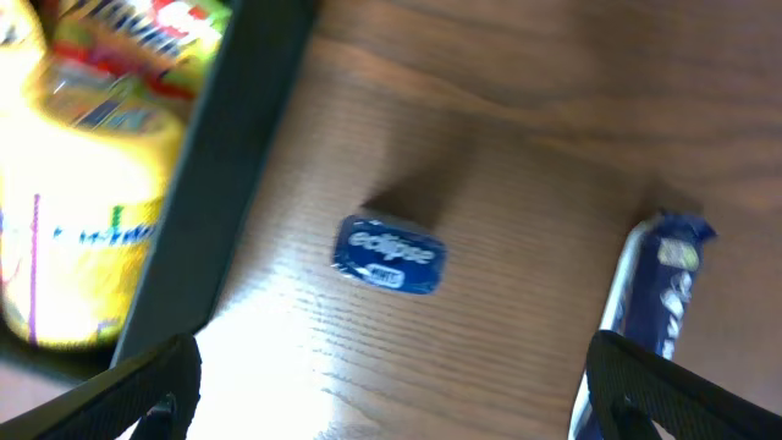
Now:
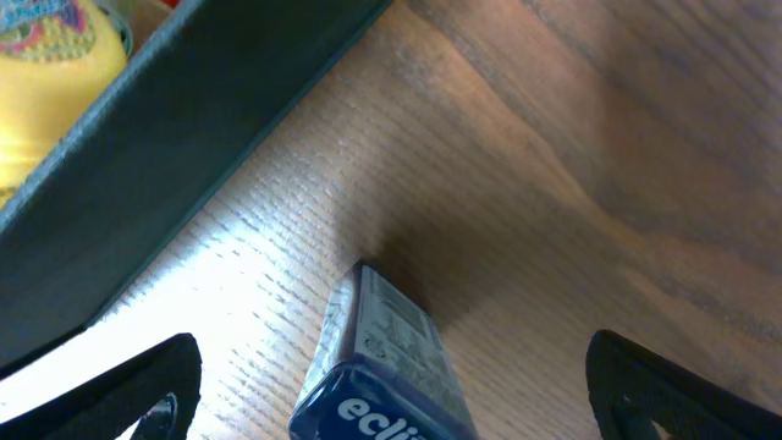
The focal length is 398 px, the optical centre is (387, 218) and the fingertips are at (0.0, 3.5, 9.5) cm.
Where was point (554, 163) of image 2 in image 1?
[455, 90]
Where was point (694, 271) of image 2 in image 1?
[583, 119]
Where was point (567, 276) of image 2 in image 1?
[499, 159]
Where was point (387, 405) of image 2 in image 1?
[378, 229]
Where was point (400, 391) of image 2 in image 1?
[383, 222]
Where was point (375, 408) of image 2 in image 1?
[372, 233]
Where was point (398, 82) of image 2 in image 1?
[334, 85]
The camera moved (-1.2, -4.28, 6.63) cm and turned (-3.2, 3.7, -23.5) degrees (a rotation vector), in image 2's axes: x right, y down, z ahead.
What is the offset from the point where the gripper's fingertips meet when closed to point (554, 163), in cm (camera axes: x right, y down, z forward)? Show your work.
In image 1: (455, 90)
Lens distortion: small
Corrected for the turn = (455, 90) rotated by (3.2, -3.7, 23.5) degrees = (480, 100)
Parallax in x = 480 − 554 = -74 px
Pixels from centre = 480 − 387 = 93 px
Depth = (focal length × move right − pixels from centre × move ahead) / parallax = (398 × (-1.2) − 93 × 6.63) / (-74) = (-477.6 − 616.59) / (-74) = -1094.19 / (-74) = 14.8 cm
Right of the camera = (x − centre x) × depth / focal length = (554 − 387) × 14.8 / 398 = 6.2 cm
Down from the camera = (y − centre y) × depth / focal length = (163 − 218) × 14.8 / 398 = -2.0 cm
Offset = (right, down, depth) − fingertips = (6.2, -2.0, 14.8) − (0.0, 3.5, 9.5) = (6.2, -5.5, 5.3) cm
Between the fingers? no
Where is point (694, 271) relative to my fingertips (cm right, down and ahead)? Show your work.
In image 1: (583, 119)
Lens distortion: small
Corrected for the turn = (583, 119) rotated by (3.2, -3.7, 23.5) degrees = (581, 179)
Parallax in x = 581 − 694 = -113 px
Pixels from centre = 581 − 387 = 194 px
Depth = (focal length × move right − pixels from centre × move ahead) / parallax = (398 × (-1.2) − 194 × 6.63) / (-113) = (-477.6 − 1286.22) / (-113) = -1763.82 / (-113) = 15.6 cm
Right of the camera ≈ 12.2 cm
Down from the camera ≈ 2.1 cm
Offset = (right, down, depth) − fingertips = (12.2, 2.1, 15.6) − (0.0, 3.5, 9.5) = (12.2, -1.4, 6.1) cm
Between the fingers? no
